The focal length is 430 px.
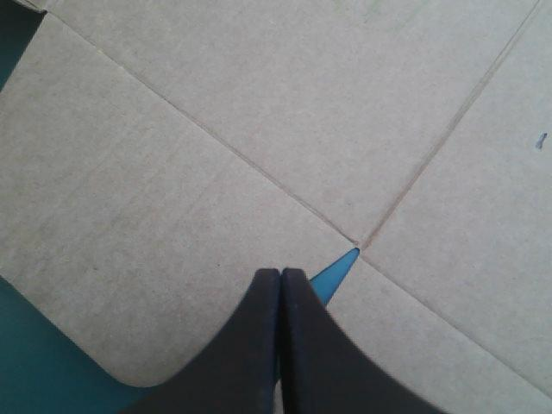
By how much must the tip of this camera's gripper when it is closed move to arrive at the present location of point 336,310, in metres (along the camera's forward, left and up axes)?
(0.048, -0.023, -0.017)

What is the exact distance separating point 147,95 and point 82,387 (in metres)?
0.13

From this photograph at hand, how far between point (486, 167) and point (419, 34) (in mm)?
69

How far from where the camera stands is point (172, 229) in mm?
183

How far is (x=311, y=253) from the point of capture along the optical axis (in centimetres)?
17.7

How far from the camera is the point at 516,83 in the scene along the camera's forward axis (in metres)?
0.19

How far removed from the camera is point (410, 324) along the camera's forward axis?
0.548 feet

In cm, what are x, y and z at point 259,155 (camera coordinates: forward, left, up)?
(19.0, 0.7, 1.4)

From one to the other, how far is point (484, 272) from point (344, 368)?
0.398 ft

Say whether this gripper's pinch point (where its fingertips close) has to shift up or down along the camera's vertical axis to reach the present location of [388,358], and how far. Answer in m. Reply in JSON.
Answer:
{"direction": "down", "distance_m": 0.034}

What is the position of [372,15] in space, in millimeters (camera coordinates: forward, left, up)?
(206, -46, 82)

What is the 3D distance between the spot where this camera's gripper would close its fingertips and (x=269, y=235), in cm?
5.9

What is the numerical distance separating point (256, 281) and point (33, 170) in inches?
5.42

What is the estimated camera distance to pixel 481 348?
163 millimetres

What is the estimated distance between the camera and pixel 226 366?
0.07m

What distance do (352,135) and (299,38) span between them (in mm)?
55

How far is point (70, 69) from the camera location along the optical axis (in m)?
0.21

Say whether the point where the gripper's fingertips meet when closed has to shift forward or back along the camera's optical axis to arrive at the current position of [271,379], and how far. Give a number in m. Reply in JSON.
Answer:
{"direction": "back", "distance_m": 0.053}

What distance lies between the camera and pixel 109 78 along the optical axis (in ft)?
0.67

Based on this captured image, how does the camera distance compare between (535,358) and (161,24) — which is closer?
(535,358)

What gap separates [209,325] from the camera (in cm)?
17.1

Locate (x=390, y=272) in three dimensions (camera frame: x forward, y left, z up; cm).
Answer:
(17.3, -4.7, -3.5)

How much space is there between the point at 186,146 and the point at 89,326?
8.5cm

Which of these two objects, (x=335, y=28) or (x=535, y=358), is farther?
(x=335, y=28)
